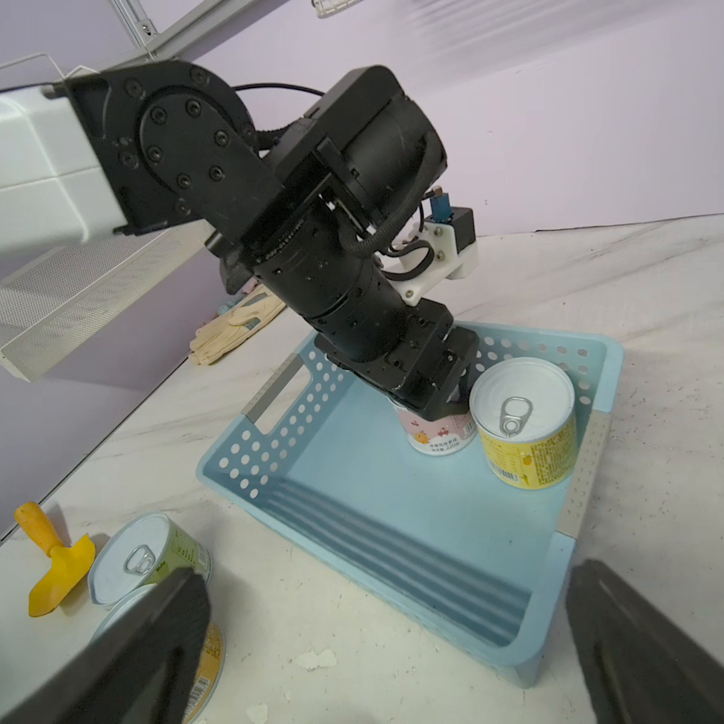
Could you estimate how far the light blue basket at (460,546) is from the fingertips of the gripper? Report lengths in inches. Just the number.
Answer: 9
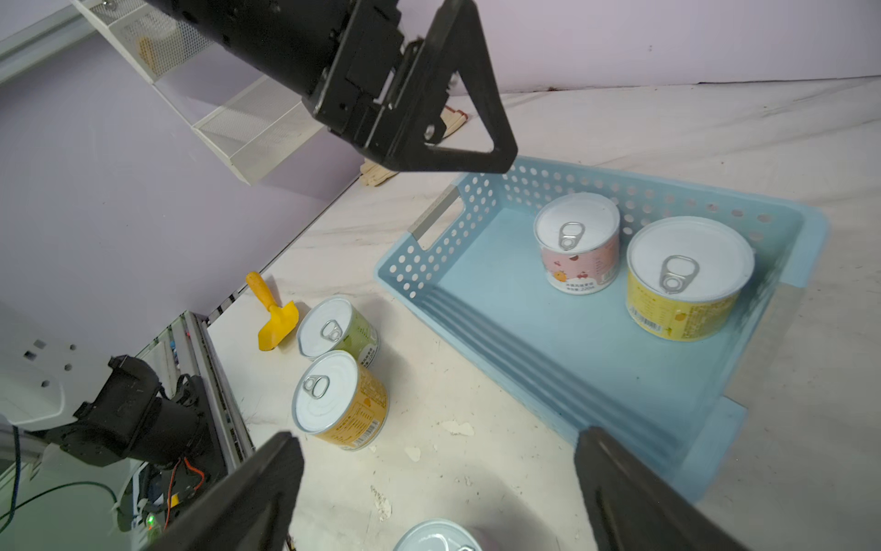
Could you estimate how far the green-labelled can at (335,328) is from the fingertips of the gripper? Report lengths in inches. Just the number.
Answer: 11
